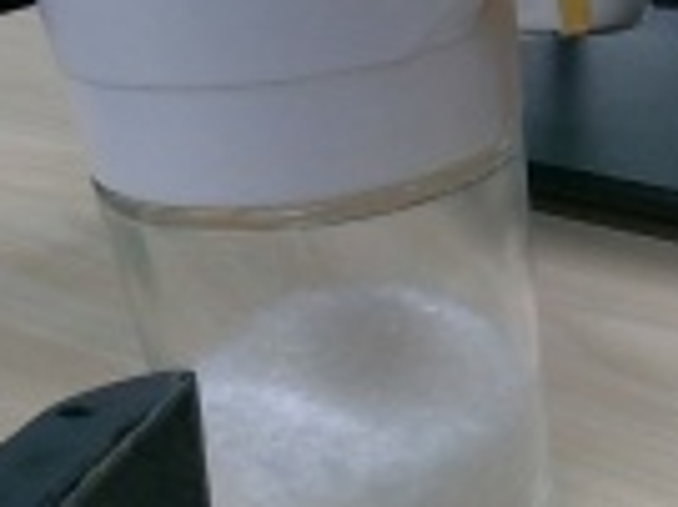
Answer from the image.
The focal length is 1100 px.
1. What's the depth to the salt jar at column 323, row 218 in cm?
14
